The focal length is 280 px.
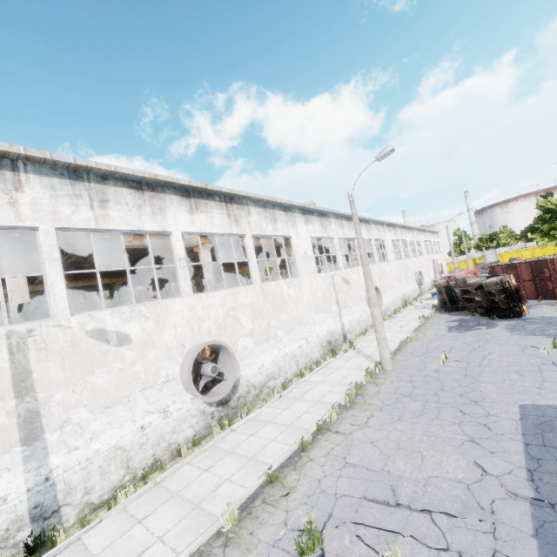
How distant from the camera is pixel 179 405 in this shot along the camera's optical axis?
9945 millimetres

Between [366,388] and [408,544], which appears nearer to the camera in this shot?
[408,544]

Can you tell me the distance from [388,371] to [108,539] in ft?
38.5

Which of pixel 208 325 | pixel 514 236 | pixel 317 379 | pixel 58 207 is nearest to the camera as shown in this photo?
pixel 58 207

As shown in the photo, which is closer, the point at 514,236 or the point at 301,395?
the point at 301,395

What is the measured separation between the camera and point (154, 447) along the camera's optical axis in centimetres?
905

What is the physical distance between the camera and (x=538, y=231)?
40906 millimetres

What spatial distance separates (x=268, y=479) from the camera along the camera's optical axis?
23.8 ft

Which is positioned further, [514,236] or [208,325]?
[514,236]

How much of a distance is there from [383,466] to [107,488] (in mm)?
7672

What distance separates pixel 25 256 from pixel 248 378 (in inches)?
632

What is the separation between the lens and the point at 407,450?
7523 mm

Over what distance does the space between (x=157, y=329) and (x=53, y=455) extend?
4.14m

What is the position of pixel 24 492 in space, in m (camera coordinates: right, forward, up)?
(-6.08, 6.68, -5.12)

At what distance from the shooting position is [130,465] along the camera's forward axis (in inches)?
332

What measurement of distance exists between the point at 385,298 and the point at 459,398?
1908 cm

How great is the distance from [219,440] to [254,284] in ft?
22.9

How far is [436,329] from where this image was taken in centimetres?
1936

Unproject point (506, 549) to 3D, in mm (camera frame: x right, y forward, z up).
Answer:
(3735, 4570, -4449)

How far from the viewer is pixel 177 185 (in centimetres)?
1134

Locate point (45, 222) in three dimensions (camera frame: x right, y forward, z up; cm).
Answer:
(-663, 793, 160)

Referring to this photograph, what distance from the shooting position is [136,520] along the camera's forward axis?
6973mm

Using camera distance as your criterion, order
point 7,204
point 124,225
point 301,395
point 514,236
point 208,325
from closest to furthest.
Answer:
1. point 7,204
2. point 124,225
3. point 208,325
4. point 301,395
5. point 514,236
